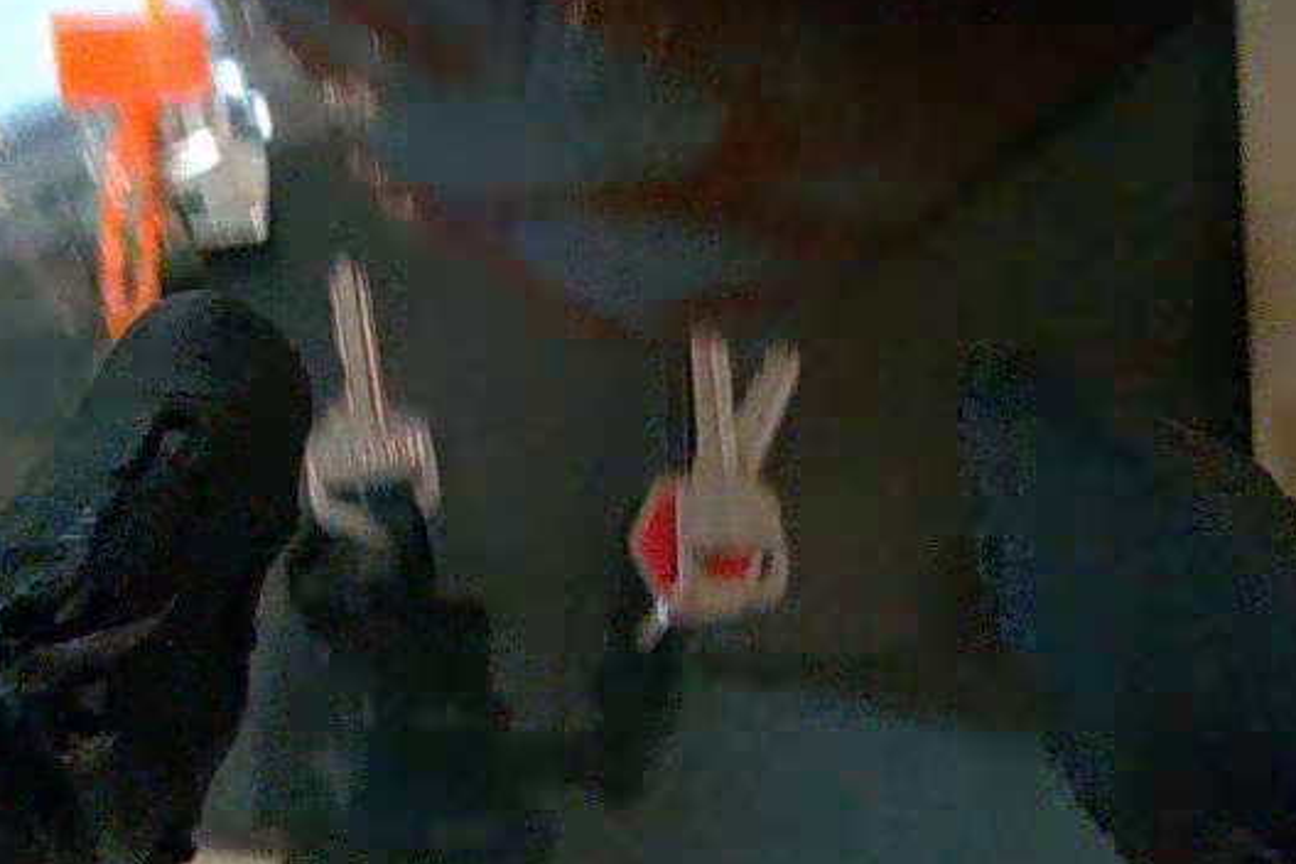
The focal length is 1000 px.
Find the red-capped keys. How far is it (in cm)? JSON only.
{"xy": [713, 509], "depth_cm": 17.8}
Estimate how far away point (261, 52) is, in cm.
19.2
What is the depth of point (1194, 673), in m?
0.066
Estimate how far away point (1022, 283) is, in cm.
20.5
